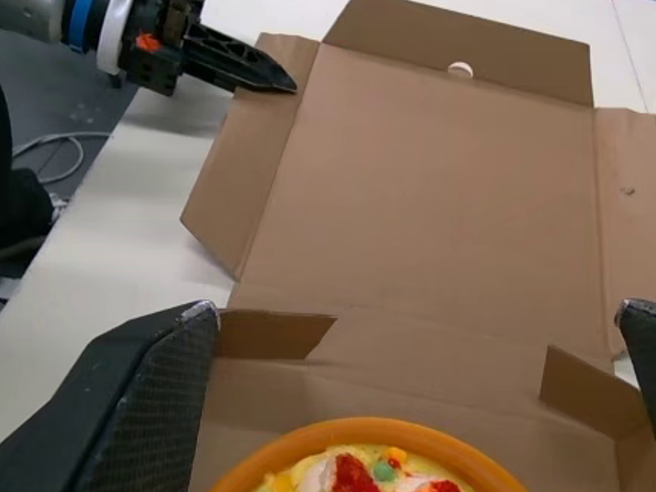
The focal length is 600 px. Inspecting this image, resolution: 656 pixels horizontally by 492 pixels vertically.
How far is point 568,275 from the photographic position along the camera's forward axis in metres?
0.35

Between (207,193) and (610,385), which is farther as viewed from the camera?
(207,193)

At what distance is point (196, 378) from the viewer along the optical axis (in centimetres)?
9.2

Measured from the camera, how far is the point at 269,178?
0.38m

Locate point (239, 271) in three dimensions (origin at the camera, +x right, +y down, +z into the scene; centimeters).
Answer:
(-4.8, 1.4, 33.6)

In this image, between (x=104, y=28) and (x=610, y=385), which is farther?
(x=104, y=28)

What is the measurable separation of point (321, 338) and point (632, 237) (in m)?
0.22

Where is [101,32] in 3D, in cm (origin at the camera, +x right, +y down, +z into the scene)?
(-12.9, -12.2, 35.6)

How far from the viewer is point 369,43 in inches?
18.44

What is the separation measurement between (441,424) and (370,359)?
0.158 feet

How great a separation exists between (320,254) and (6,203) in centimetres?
77.1

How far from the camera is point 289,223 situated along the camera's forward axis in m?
0.36

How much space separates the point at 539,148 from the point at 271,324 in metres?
0.25

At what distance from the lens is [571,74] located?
459mm

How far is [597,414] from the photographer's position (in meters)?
0.28

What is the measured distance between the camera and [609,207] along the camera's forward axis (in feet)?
1.28

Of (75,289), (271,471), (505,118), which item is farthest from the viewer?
(505,118)

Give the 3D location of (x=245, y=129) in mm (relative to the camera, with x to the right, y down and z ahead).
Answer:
(-52, -75, 390)

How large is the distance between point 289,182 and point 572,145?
211mm

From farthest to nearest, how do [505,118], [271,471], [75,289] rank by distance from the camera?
1. [505,118]
2. [75,289]
3. [271,471]

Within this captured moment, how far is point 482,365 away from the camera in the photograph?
0.31 m

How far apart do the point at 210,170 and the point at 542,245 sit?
208mm
